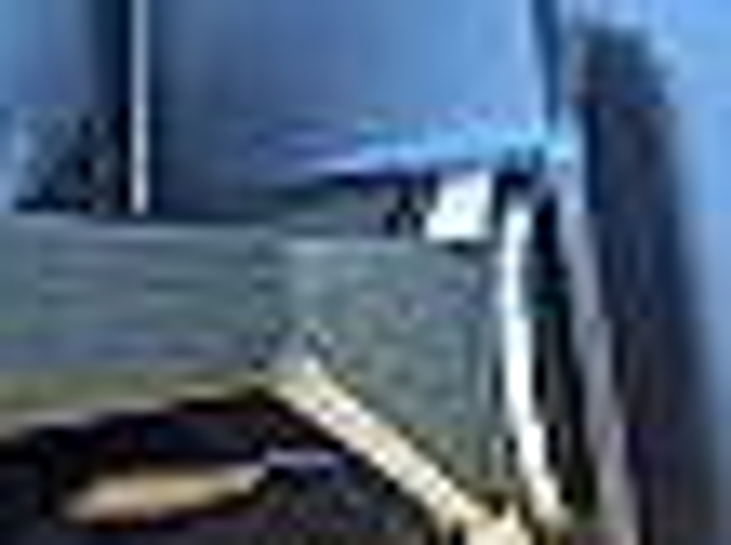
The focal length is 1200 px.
Operator: Give the depth of the spot at x=591, y=525 relative to the camera.
Robot: 365 mm
Operator: What is the distance between the spot at x=684, y=471 and the spot at x=591, y=525, measured point to point?
Robot: 36 mm
Operator: Tell me whether the spot at x=551, y=245 is closer to the camera than the spot at x=46, y=46. Yes or no?
Robot: Yes
Operator: Camera-to-spot at x=378, y=272 range?
Robot: 293 mm
Operator: How far is the spot at x=578, y=285 from where the picture was taken?
Robot: 370 mm
